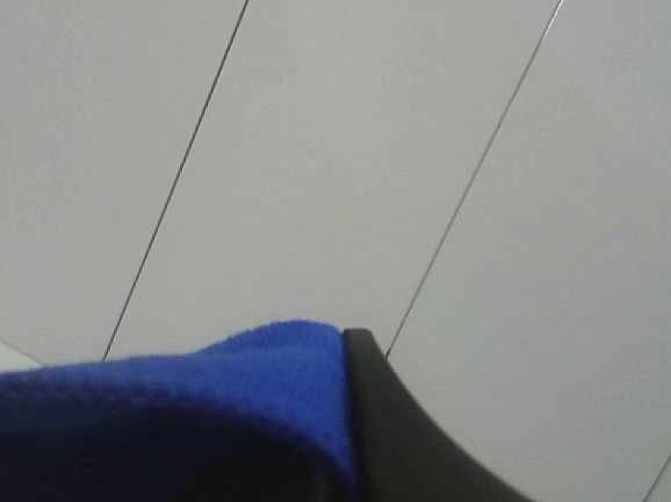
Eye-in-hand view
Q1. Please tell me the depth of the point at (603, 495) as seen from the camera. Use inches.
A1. 26.2 inches

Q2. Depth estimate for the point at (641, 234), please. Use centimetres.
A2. 61.6 centimetres

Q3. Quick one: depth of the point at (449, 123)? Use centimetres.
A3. 61.0 centimetres

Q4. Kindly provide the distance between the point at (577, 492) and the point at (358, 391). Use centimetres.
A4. 67.9 centimetres

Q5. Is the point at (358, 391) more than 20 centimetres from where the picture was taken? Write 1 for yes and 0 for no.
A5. 0

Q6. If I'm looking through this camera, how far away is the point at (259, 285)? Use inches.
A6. 26.2 inches

